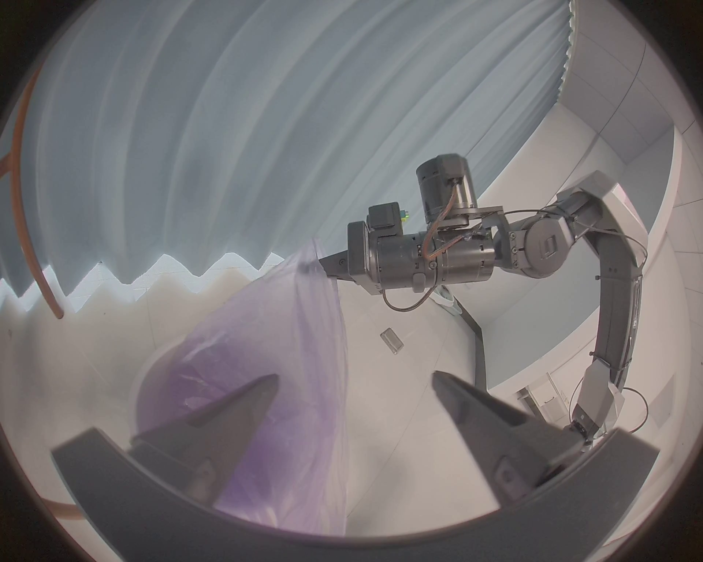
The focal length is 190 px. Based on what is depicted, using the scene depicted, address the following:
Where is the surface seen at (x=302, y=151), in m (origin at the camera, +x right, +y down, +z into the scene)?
(-0.121, -0.326, 0.415)

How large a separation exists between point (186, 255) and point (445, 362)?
127.7cm

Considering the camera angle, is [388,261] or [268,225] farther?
[268,225]

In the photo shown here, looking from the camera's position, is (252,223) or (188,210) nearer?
(188,210)

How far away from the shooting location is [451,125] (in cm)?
59.8

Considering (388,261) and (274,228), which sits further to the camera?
(274,228)

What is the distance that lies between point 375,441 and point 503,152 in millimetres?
1976

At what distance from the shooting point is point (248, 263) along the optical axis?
24.39 inches

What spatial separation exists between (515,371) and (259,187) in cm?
146.3

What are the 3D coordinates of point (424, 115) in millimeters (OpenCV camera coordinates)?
(260, -573, 503)

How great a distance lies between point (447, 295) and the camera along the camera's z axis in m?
1.714

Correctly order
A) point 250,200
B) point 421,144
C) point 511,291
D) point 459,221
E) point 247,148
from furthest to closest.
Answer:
point 511,291 → point 421,144 → point 250,200 → point 247,148 → point 459,221

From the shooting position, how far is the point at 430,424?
0.599 metres

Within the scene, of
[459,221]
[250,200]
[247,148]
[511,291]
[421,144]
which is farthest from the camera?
[511,291]

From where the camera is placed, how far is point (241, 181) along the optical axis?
394 millimetres

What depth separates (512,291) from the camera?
154.9cm

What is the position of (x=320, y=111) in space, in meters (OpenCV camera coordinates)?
(-0.072, -0.410, 0.362)

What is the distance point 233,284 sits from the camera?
0.551 metres

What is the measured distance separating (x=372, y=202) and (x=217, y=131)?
59.7 cm

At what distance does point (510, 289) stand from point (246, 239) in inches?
86.70

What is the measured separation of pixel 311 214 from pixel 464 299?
1871mm

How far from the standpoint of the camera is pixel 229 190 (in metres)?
0.397

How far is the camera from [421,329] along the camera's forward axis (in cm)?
109.5
